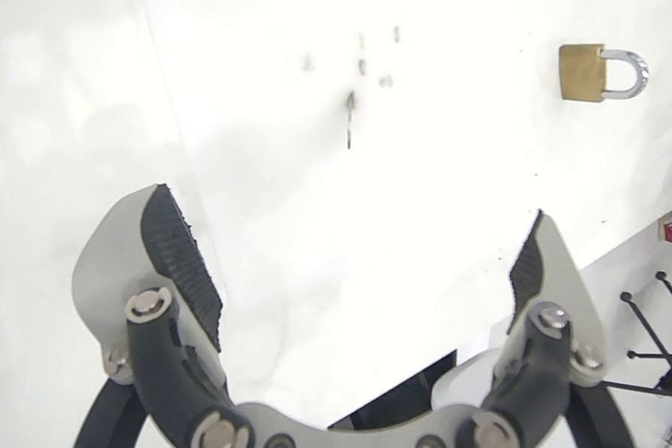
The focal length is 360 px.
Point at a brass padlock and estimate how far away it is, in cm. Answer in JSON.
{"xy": [580, 62], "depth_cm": 27.0}
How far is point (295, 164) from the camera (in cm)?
20.0
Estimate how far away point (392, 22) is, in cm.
20.2
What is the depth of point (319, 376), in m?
0.26
